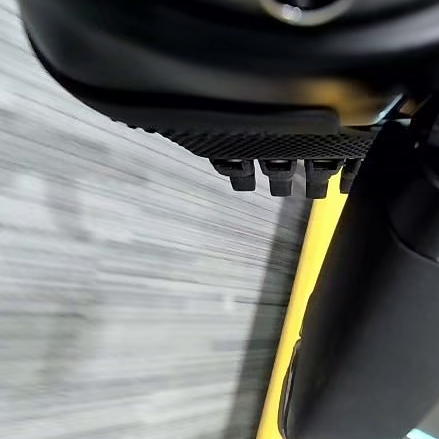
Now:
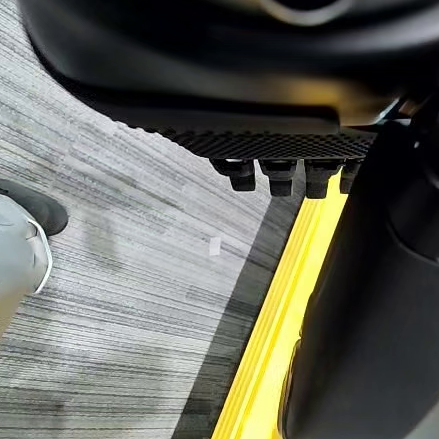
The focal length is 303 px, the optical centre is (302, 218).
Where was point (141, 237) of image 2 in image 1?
[166, 316]
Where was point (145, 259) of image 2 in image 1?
[173, 332]
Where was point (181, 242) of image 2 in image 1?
[199, 308]
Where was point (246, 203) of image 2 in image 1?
[249, 256]
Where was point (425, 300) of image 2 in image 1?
on the gripper
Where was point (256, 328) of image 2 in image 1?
[277, 375]
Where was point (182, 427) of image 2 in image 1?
out of view
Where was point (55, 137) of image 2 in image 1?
[78, 259]
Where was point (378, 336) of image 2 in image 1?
on the gripper
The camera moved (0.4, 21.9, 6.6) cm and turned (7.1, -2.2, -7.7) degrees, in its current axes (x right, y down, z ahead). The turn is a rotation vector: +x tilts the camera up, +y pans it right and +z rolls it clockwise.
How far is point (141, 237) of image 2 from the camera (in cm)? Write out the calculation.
Same point in image 1: (166, 316)
Lens distortion: small
Without the rotation = (166, 316) rotated by (-7.1, 2.2, 7.7) degrees = (159, 338)
Parallax in y = 338 - 237 = 101 px
Pixels from centre = 338 - 218 = 120 px
Depth = (focal length * move down - pixels from centre * move ahead) / parallax = (303 * 21.9 - 120 * 6.6) / 101 = (6635.7 - 792) / 101 = 5843.7 / 101 = 57.9 cm
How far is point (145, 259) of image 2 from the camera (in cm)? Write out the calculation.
Same point in image 1: (173, 332)
Lens distortion: small
Without the rotation = (173, 332) rotated by (-7.1, 2.2, 7.7) degrees = (163, 356)
Parallax in y = 356 - 259 = 97 px
Pixels from centre = 356 - 218 = 138 px
Depth = (focal length * move down - pixels from centre * move ahead) / parallax = (303 * 21.9 - 138 * 6.6) / 97 = (6635.7 - 910.8) / 97 = 5724.9 / 97 = 59.0 cm
